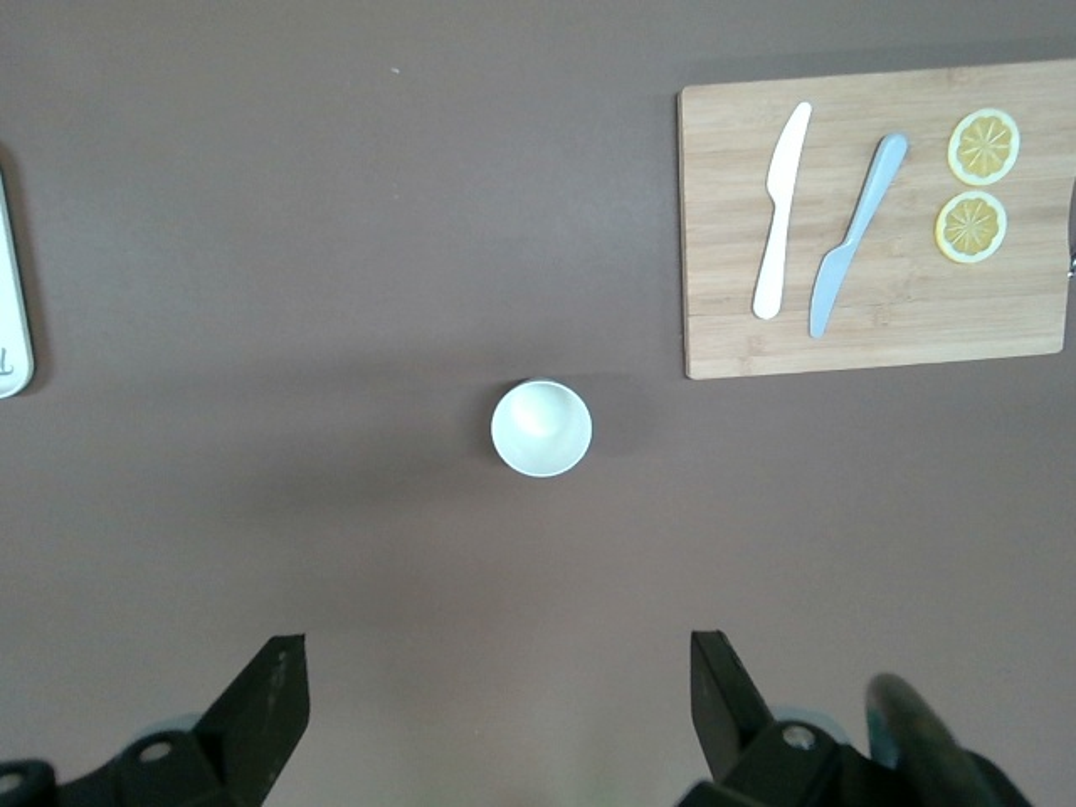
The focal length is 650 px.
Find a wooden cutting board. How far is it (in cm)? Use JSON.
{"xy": [913, 306], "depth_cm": 55.6}
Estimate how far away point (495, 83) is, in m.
0.527
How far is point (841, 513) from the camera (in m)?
0.603
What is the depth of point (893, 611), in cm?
62.3
